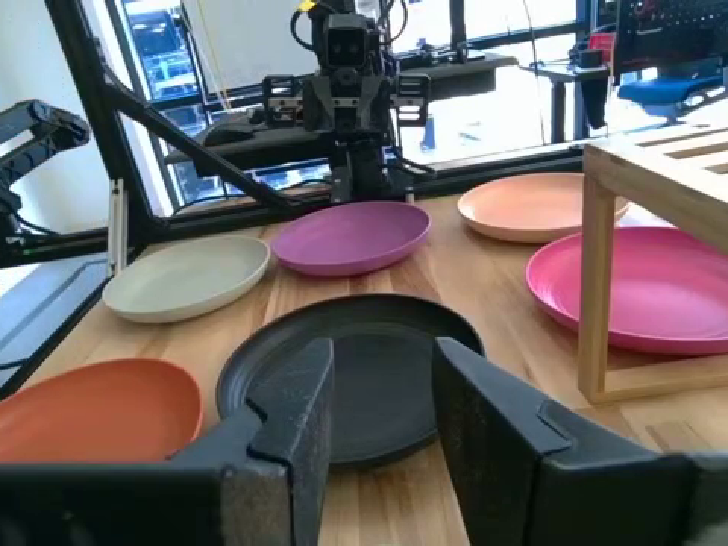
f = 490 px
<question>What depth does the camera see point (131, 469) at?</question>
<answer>Roughly 3.4 centimeters</answer>
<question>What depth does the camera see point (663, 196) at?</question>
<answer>Roughly 20.8 centimeters</answer>
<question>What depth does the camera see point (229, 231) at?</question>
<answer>Roughly 76.3 centimeters</answer>
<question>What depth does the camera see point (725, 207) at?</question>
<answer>Roughly 17.5 centimeters</answer>
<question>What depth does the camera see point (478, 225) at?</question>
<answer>Roughly 58.5 centimeters</answer>
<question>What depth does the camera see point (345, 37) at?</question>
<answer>Roughly 52.8 centimeters</answer>
